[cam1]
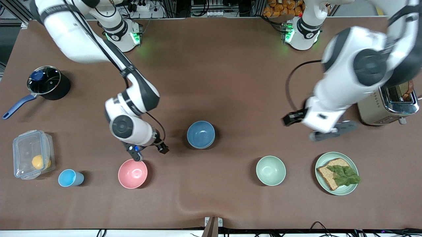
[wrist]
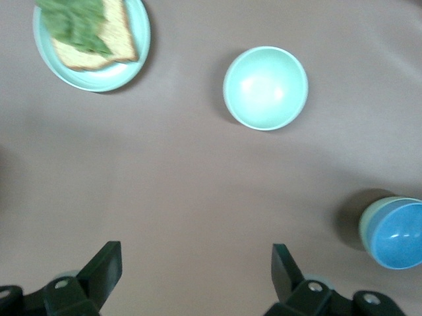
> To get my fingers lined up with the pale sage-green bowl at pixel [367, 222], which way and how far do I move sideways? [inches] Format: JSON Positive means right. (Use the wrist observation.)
{"right_in": 11.5}
